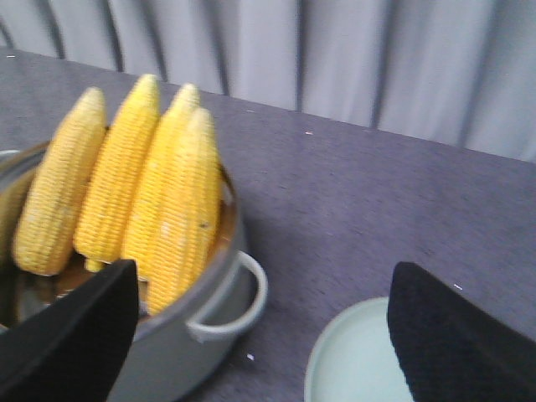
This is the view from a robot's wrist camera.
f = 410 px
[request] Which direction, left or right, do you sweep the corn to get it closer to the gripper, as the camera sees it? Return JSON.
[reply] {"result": "right"}
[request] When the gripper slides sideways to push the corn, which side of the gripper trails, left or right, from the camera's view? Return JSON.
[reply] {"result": "right"}
